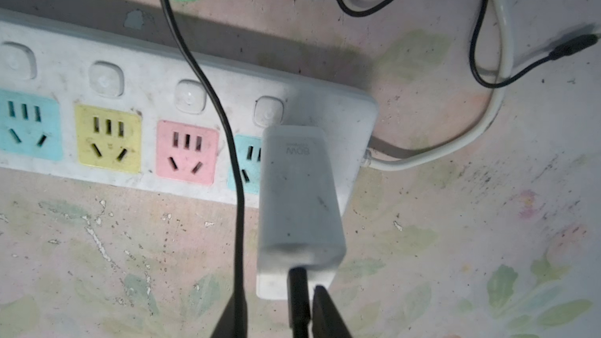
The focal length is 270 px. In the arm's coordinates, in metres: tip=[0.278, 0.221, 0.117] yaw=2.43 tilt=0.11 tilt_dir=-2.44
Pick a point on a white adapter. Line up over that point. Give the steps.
White adapter: at (300, 236)
Where the gripper would land: (273, 286)
Offset right in the picture: about 0.009 m
Offset up in the picture: about 0.022 m
Picture right, in the arm's axes = (cos(yaw), sin(yaw)) = (cos(2.43), sin(2.43)) = (-0.757, 0.653)
Picture up, in the arm's axes = (-sin(yaw), cos(yaw)) = (-0.653, -0.757)
Move = offset right * picture right + offset up * picture up = 0.009 * (-0.757, 0.653) + 0.022 * (-0.653, -0.757) = (-0.021, -0.011) m
New position = tip + move = (0.278, 0.221) + (-0.021, -0.011) = (0.257, 0.210) m
Distance to move = sqrt((-0.021)^2 + (-0.011)^2) = 0.024 m
Lined up already (within 0.02 m)? 0.024 >= 0.02, so no
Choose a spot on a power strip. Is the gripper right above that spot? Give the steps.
Power strip: at (18, 91)
Where the gripper would land: (273, 286)
Offset right in the picture: about -0.128 m
Offset up in the picture: about 0.057 m
Picture right, in the arm's axes = (cos(yaw), sin(yaw)) = (cos(2.43), sin(2.43)) = (-0.757, 0.653)
Picture up, in the arm's axes = (-sin(yaw), cos(yaw)) = (-0.653, -0.757)
Move = offset right * picture right + offset up * picture up = -0.128 * (-0.757, 0.653) + 0.057 * (-0.653, -0.757) = (0.060, -0.127) m
New position = tip + move = (0.278, 0.221) + (0.060, -0.127) = (0.338, 0.094) m
Distance to move = sqrt(0.060^2 + (-0.127)^2) = 0.140 m
Lined up (within 0.02 m)? 0.140 >= 0.02, so no
